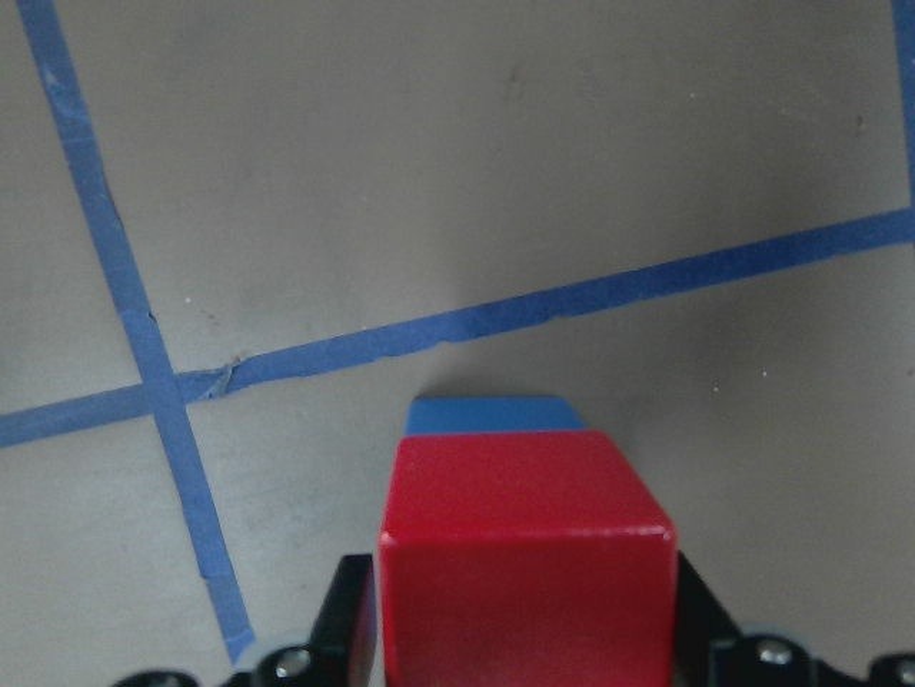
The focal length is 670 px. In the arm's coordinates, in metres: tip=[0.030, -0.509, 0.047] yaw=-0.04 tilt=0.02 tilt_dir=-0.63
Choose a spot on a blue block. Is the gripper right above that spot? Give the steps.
Blue block: at (493, 414)
Spot straight below the gripper: (495, 506)
Gap right in the picture ≈ -0.001 m
Gap up in the picture ≈ 0.033 m
Picture right, in the arm's axes = (cos(yaw), sin(yaw)) = (cos(-0.04), sin(-0.04)) = (0.999, -0.040)
Picture up, in the arm's axes = (-sin(yaw), cos(yaw)) = (0.040, 0.999)
Move = gap right × picture right + gap up × picture up = -0.001 × (0.999, -0.040) + 0.033 × (0.040, 0.999) = (0.000, 0.033) m
New position = tip + move = (0.030, -0.509) + (0.000, 0.033) = (0.030, -0.476) m
Length of the move = √(0.000² + 0.033²) = 0.033 m
Lined up (within 0.02 m)? 0.033 ≥ 0.02, so no
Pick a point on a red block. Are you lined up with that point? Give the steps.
Red block: at (525, 574)
Spot straight below the gripper: (495, 506)
Gap right in the picture ≈ -0.001 m
Gap up in the picture ≈ 0.025 m, ignoring height (the point only appears below the landing spot because of the viewpoint)
Picture right, in the arm's axes = (cos(yaw), sin(yaw)) = (cos(-0.04), sin(-0.04)) = (0.999, -0.040)
Picture up, in the arm's axes = (-sin(yaw), cos(yaw)) = (0.040, 0.999)
Move = gap right × picture right + gap up × picture up = -0.001 × (0.999, -0.040) + 0.025 × (0.040, 0.999) = (0.000, 0.025) m
New position = tip + move = (0.030, -0.509) + (0.000, 0.025) = (0.030, -0.484) m
Length of the move = √(0.000² + 0.025²) = 0.025 m
Lined up (within 0.02 m)? 0.025 ≥ 0.02, so no
